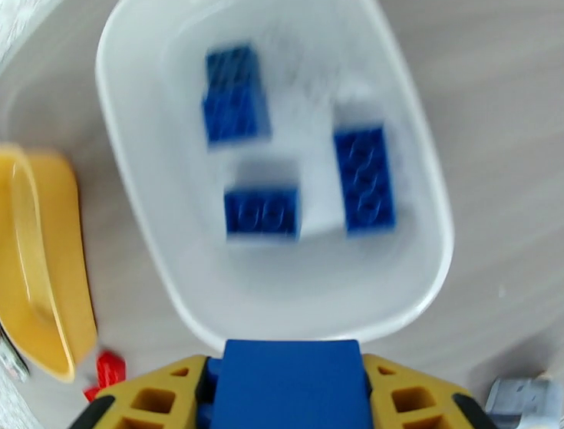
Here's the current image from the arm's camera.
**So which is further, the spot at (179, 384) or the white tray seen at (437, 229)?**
The white tray seen at (437, 229).

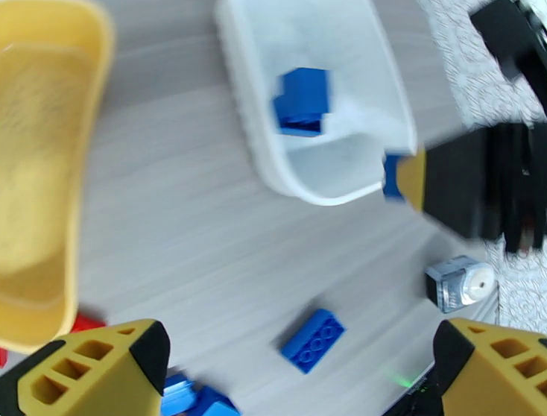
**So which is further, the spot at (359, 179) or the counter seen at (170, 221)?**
The spot at (359, 179).

